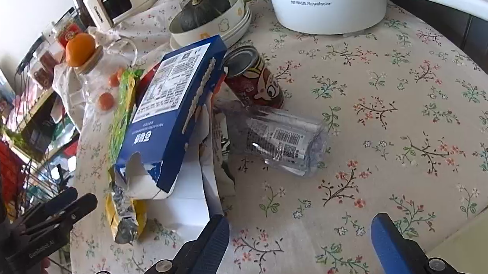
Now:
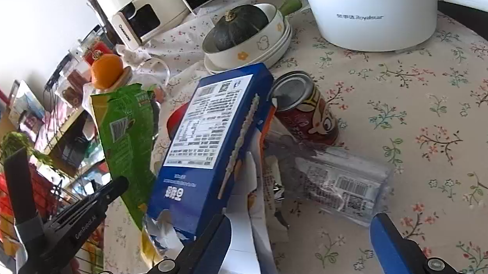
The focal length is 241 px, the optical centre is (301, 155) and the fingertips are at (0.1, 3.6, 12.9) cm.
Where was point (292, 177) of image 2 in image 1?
[239, 137]
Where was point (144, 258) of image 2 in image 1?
[108, 221]
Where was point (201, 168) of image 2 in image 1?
[167, 111]
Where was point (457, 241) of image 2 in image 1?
[391, 194]
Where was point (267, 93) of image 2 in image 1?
[221, 60]
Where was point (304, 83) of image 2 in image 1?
[251, 55]
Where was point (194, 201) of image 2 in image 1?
[161, 136]
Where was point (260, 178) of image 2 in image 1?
[211, 131]
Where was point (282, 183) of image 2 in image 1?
[229, 137]
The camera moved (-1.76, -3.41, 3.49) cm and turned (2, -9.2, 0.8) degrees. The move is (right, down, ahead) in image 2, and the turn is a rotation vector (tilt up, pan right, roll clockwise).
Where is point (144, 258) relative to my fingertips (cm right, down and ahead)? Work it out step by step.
Match in image 1: (108, 221)
Lens distortion: too large to triangulate
Depth ≈ 22.0 cm
Right of the camera ≈ -18.6 cm
Down from the camera ≈ 12.2 cm
From the fingertips = (right, down, depth) - fingertips = (-18.6, 12.2, 22.0) - (0.1, 3.6, 12.9) = (-18.7, 8.6, 9.1) cm
If I closed now, would that point be between the fingertips? no
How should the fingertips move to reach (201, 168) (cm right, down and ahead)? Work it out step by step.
Match in image 1: (167, 111)
Lens distortion: too large to triangulate
Depth ≈ 16.8 cm
Right of the camera ≈ -7.5 cm
Down from the camera ≈ 1.0 cm
From the fingertips = (right, down, depth) - fingertips = (-7.5, 1.0, 16.8) - (0.1, 3.6, 12.9) = (-7.6, -2.6, 3.9) cm
If I closed now, would that point be between the fingertips? no
